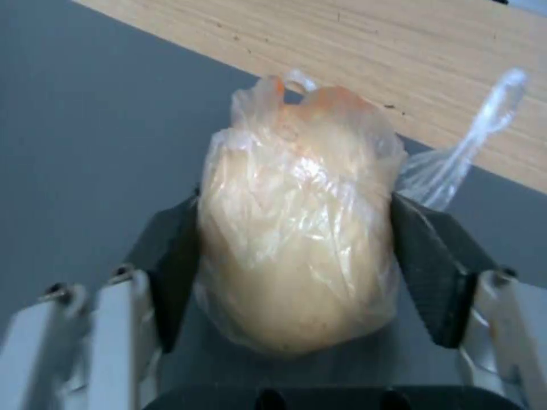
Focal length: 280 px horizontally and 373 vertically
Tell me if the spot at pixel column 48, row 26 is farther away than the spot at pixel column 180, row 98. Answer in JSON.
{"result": true}

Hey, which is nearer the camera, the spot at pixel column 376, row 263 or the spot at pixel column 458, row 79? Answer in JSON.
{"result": "spot at pixel column 376, row 263"}

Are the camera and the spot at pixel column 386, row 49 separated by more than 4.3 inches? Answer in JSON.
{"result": true}

